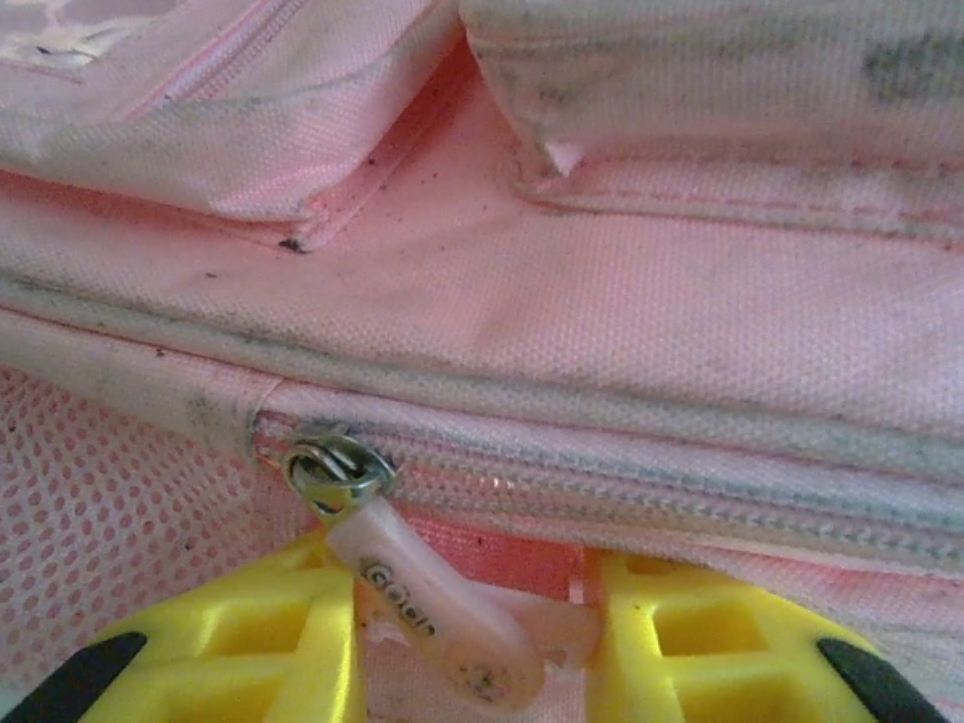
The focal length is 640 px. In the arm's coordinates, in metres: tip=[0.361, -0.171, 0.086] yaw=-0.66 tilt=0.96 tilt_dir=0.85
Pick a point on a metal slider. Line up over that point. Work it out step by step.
Metal slider: at (332, 469)
Spot straight below the gripper: (466, 572)
Offset right in the picture ≈ -0.019 m
Offset up in the picture ≈ 0.009 m
Picture right, in the arm's axes = (cos(yaw), sin(yaw)) = (cos(-0.66), sin(-0.66)) = (0.790, -0.613)
Picture up, in the arm's axes = (-sin(yaw), cos(yaw)) = (0.613, 0.790)
Move = offset right × picture right + offset up × picture up = -0.019 × (0.790, -0.613) + 0.009 × (0.613, 0.790) = (-0.009, 0.019) m
New position = tip + move = (0.361, -0.171) + (-0.009, 0.019) = (0.352, -0.152) m
Distance to move = √((-0.009)² + 0.019²) = 0.021 m
Lined up before the move (within 0.02 m)? 0.021 ≥ 0.02, so no
